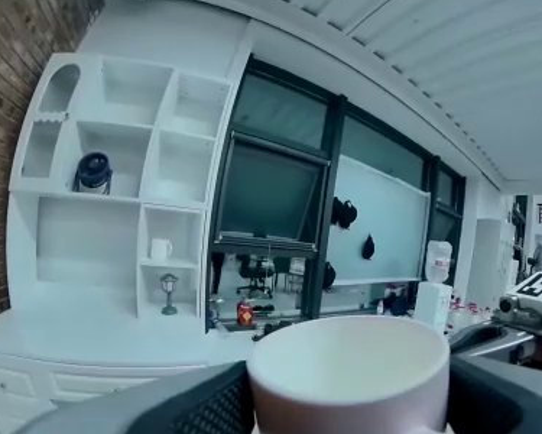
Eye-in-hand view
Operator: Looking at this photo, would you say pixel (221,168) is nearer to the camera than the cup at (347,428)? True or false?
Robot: false
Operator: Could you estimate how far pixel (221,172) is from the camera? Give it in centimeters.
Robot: 163.2 cm
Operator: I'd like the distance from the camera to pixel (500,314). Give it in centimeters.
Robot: 14.5 cm
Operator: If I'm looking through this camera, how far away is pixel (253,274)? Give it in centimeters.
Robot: 187.3 cm
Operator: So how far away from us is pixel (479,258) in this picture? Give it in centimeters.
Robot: 230.9 cm
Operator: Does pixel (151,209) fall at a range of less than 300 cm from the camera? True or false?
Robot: true
